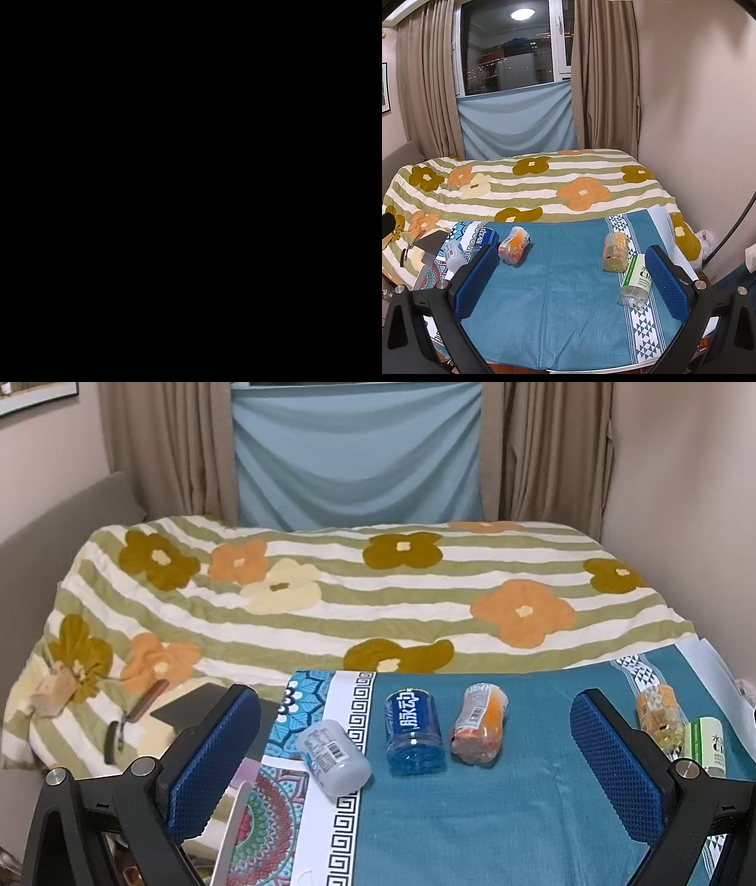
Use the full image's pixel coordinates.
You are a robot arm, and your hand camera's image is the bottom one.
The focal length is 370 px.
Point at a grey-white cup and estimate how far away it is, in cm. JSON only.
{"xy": [334, 758], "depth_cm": 34.1}
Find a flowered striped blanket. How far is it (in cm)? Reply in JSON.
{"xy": [360, 588], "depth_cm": 104.0}
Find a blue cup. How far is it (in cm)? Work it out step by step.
Location: (414, 731)
Edge pixels: (387, 734), (441, 729)
Apparent size = √((441 − 387)² + (734 − 729)²) = 54 px
True size ≈ 5.9 cm
Distance from the camera = focal length × true size ÷ apparent size = 370 × 5.9 ÷ 54 = 40.4 cm
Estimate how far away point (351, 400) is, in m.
1.38
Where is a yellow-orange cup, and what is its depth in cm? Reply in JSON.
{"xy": [657, 716], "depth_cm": 36.5}
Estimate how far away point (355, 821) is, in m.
0.33
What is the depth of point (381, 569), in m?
1.11
